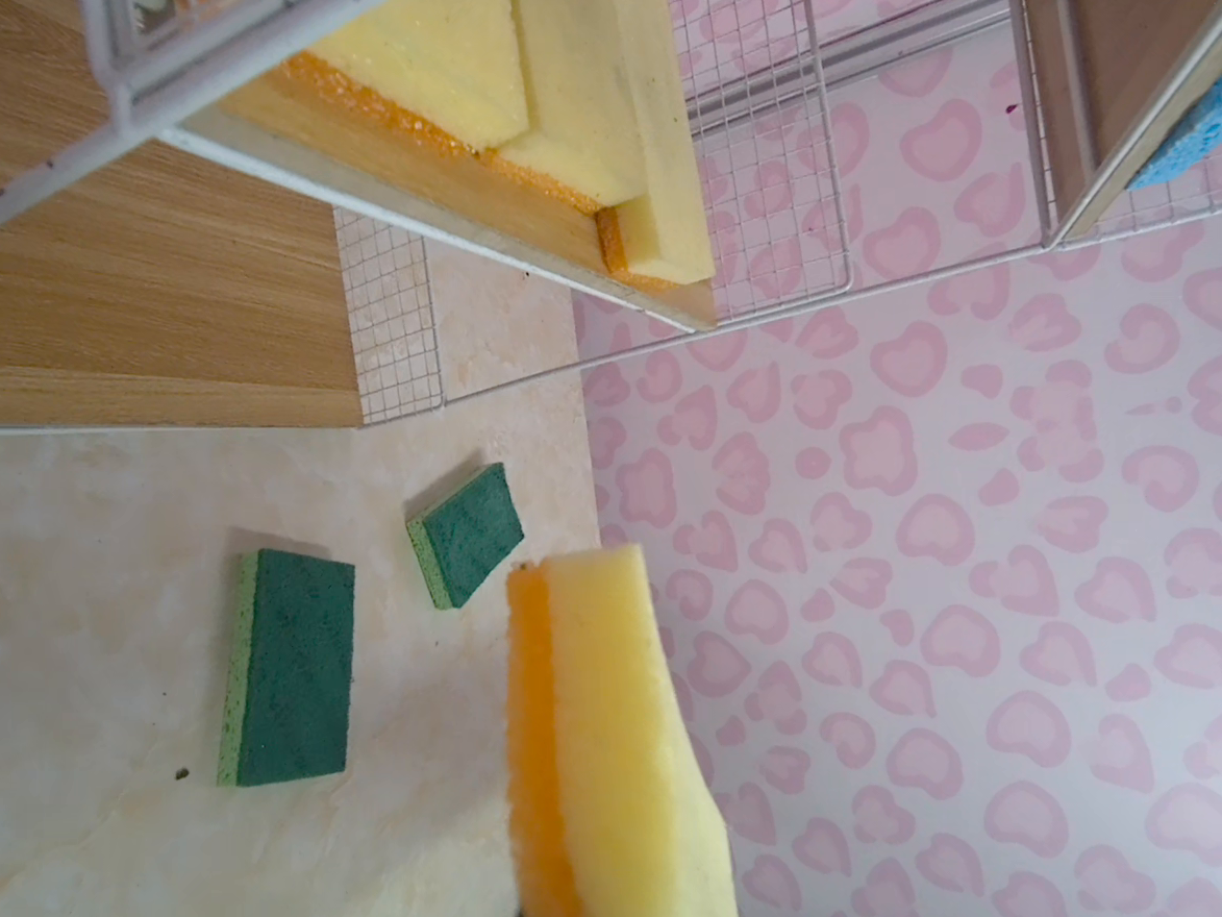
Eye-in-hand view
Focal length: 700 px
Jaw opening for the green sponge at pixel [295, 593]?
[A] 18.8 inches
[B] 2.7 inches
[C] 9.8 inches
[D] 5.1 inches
[B] 2.7 inches

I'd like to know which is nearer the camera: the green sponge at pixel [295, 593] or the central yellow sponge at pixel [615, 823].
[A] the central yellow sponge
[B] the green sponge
[A] the central yellow sponge

